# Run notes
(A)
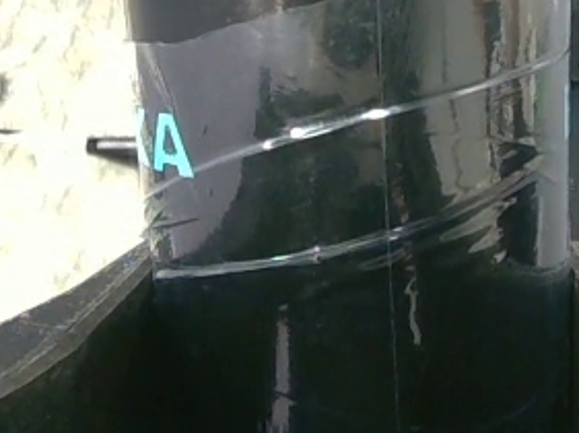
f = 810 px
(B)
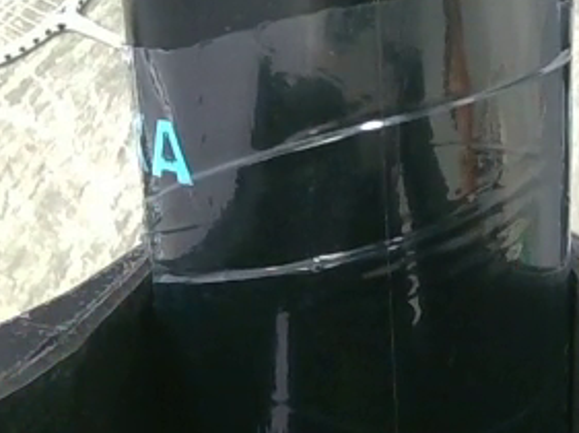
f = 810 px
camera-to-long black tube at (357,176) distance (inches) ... 3.7
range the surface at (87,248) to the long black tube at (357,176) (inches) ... 15.0
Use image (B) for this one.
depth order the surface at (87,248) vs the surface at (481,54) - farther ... surface at (87,248)
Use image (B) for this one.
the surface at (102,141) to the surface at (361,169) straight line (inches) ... 16.5
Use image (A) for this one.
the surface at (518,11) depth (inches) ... 3.7
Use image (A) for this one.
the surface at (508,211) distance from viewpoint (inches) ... 4.0
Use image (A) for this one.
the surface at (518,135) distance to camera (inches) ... 3.9
